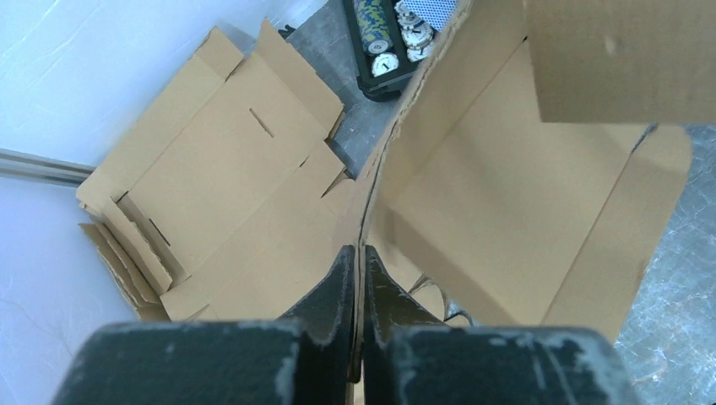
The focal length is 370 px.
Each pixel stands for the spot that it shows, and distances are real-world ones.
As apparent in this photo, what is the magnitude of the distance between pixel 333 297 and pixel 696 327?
477 mm

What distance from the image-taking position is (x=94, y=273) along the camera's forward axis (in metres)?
0.56

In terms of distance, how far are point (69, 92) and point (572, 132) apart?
0.64m

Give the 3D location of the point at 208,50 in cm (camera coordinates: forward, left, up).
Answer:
(53.8, 23.1, 22.7)

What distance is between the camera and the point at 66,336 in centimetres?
47.1

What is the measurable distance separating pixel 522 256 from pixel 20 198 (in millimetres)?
684

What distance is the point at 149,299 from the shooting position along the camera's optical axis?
1.852ft

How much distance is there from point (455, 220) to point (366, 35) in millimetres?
279

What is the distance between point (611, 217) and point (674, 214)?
0.305 ft

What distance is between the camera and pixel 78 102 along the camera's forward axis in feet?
1.71

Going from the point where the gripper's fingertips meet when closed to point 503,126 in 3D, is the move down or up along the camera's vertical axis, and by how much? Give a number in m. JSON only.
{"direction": "up", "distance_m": 0.094}

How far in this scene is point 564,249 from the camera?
35.8cm

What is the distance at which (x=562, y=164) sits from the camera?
371mm

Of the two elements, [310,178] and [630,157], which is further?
[310,178]

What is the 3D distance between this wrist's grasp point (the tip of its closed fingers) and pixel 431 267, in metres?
0.19

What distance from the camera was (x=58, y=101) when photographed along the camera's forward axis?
503mm

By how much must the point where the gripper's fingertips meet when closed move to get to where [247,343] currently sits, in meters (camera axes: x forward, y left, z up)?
(-0.117, 0.008, 0.006)

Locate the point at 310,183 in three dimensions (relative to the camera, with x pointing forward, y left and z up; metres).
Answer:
(0.526, 0.077, 0.029)

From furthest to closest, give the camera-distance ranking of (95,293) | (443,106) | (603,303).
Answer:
1. (95,293)
2. (603,303)
3. (443,106)

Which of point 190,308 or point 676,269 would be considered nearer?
point 676,269

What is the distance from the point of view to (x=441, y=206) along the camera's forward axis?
335mm

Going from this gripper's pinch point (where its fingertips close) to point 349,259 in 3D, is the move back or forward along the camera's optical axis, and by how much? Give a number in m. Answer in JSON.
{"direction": "back", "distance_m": 0.029}

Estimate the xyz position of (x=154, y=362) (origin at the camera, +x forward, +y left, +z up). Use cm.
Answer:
(3.1, 1.8, -1.4)

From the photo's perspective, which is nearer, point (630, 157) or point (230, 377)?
point (230, 377)

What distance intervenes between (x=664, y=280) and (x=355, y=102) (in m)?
0.44

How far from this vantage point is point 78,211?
60.2 cm

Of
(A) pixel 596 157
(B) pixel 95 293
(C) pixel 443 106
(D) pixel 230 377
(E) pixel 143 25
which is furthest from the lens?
(B) pixel 95 293
